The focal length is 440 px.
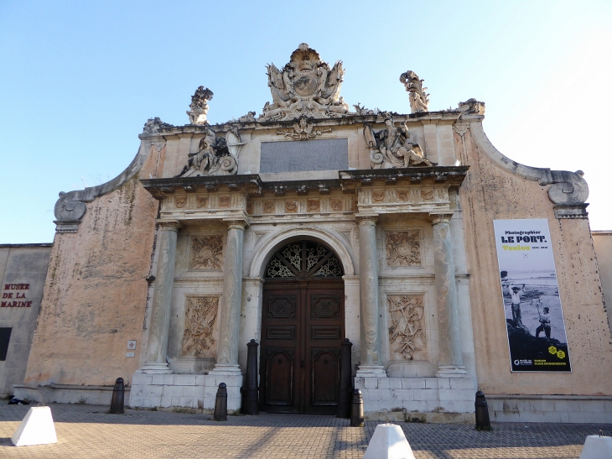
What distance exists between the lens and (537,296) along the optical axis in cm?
1122

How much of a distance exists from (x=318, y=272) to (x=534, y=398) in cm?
622

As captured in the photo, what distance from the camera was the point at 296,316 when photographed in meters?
12.2

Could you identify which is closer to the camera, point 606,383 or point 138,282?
point 606,383

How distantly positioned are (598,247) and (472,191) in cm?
401

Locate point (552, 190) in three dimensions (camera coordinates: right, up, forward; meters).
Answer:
(6.84, 1.09, 12.05)

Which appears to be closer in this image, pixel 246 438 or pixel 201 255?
pixel 246 438

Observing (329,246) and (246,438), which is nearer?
(246,438)

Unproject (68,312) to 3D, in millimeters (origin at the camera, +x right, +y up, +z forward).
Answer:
(-6918, -2416, 12664)

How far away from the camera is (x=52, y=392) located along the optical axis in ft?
39.1

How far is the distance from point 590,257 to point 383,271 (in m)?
5.36

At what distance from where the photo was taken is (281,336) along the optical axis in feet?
39.6

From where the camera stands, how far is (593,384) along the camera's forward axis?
10.5m

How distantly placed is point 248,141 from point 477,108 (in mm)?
7044

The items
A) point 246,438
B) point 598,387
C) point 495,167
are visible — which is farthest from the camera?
point 495,167

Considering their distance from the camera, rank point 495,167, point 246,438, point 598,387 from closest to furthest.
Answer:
point 246,438, point 598,387, point 495,167

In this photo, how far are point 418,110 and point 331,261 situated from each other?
545cm

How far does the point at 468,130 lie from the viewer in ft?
43.2

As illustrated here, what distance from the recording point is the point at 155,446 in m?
6.57

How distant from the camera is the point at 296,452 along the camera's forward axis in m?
6.28

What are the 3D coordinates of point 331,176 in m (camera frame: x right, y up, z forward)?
(0.75, 1.55, 12.77)

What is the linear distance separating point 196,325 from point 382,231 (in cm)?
583

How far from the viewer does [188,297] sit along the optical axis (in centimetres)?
1239
